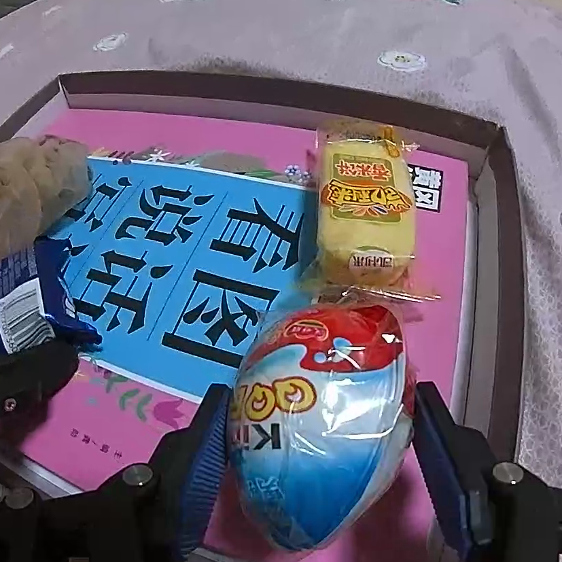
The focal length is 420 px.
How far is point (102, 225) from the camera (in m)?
0.189
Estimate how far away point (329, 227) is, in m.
0.156
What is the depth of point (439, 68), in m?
0.274
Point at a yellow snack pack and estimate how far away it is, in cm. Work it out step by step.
Location: (367, 204)
Opposite edges: (319, 206), (414, 206)
Apparent span = 414 - 319 = 95 px
Physical span ≈ 3.9 cm
Depth = focal length * physical span / apparent span = 420 * 3.9 / 95 = 17.2 cm
